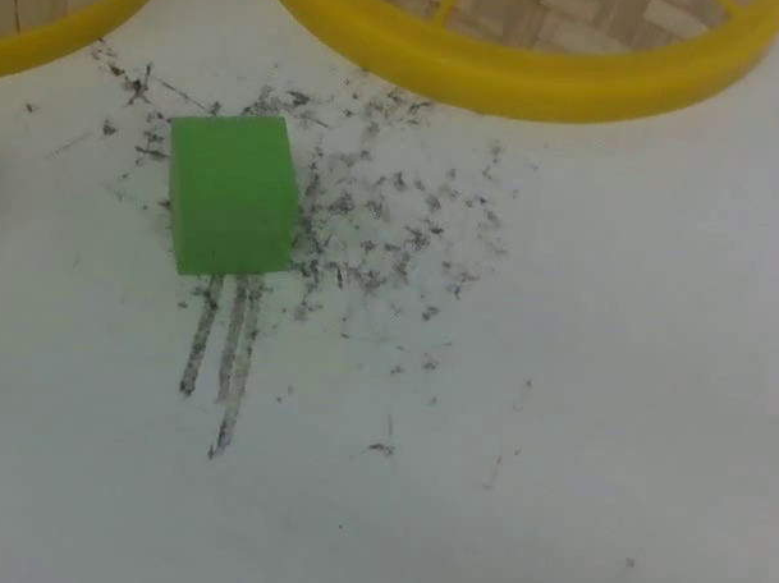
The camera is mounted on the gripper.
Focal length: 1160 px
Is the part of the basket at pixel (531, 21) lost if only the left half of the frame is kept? Yes
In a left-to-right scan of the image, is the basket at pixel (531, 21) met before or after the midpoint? After
